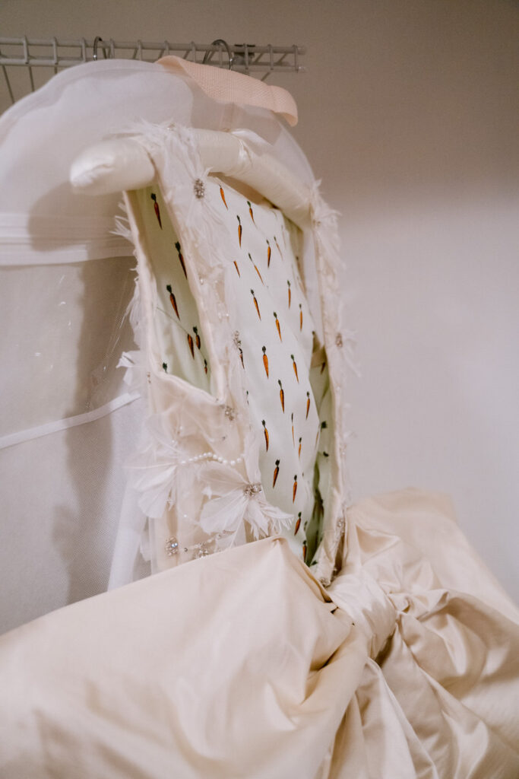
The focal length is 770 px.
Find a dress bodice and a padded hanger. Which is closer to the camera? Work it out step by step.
Dress bodice: at (232, 368), depth ≈ 78.3 cm
Padded hanger: at (215, 157), depth ≈ 87.3 cm
Compare the depths: 78.3 < 87.3
Closer to the camera: dress bodice
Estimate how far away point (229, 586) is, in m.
0.748
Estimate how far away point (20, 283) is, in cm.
73.8
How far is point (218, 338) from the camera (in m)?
0.774
